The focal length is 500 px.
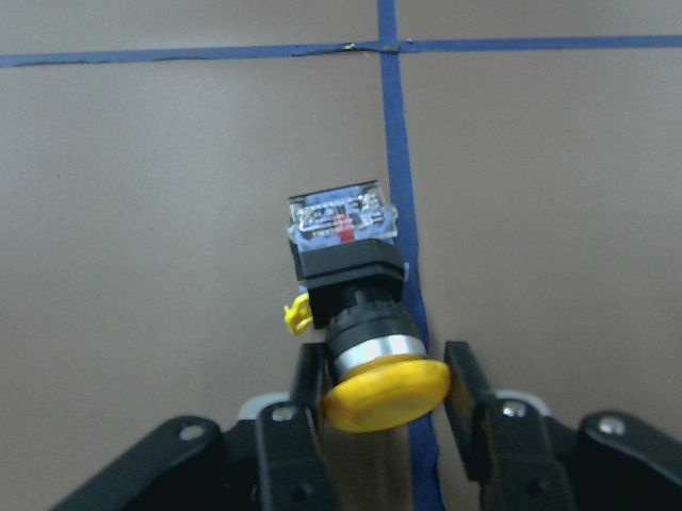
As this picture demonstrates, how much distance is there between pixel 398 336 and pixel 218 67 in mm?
186

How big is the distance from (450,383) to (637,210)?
0.121 meters

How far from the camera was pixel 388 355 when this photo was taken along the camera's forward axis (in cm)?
13.4

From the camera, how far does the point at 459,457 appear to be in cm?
15.6

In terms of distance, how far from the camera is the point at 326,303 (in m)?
0.154

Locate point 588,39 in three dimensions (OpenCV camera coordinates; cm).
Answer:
(12.6, -11.3, 26.3)

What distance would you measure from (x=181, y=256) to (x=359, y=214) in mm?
77

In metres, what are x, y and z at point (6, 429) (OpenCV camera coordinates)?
(-0.112, 0.058, 0.162)

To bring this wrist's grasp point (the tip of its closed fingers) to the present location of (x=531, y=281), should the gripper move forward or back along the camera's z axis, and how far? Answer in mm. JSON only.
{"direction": "forward", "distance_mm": 29}

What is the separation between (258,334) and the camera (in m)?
0.179

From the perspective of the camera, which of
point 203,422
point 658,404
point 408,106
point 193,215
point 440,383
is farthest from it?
point 408,106

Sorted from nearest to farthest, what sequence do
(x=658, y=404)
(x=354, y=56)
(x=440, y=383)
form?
(x=440, y=383) → (x=658, y=404) → (x=354, y=56)

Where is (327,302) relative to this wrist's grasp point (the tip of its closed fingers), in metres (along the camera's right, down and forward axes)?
(-0.018, -0.023, -0.005)

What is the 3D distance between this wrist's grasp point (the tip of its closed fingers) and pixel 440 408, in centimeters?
2.3

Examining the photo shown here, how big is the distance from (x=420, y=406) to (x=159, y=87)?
0.202 metres

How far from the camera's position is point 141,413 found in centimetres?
16.4

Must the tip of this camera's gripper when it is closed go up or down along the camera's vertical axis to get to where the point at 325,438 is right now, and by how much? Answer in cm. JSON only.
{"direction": "down", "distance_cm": 2.0}

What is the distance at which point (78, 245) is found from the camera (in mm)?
200

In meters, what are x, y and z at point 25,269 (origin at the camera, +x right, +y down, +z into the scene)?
(-0.127, 0.006, 0.194)

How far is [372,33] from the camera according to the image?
268 millimetres

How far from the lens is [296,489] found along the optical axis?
80 mm

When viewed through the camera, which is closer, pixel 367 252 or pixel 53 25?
pixel 367 252

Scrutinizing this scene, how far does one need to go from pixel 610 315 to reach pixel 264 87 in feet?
0.606

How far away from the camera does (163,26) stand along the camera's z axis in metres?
0.275

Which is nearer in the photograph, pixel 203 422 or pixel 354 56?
pixel 203 422

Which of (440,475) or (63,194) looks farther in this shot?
(63,194)
